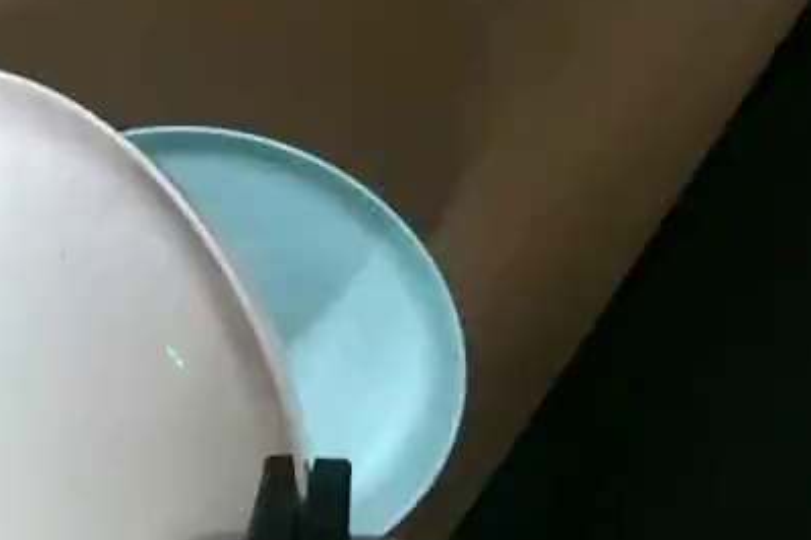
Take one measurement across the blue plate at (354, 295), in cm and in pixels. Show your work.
Physical span: about 15.5 cm
Opposite edges: (241, 132), (438, 473)
Span in pixels = sqrt((438 - 241)^2 + (473 - 132)^2) = 394 px
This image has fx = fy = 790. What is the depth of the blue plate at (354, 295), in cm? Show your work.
Distance from the camera = focal length * physical span / span in pixels = 790 * 15.5 / 394 = 31.1 cm
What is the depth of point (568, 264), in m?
0.578
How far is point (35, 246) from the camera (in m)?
0.178
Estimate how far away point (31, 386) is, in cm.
18.5
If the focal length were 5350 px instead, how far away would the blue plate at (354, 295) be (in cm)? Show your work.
Distance from the camera = focal length * physical span / span in pixels = 5350 * 15.5 / 394 = 210.5 cm
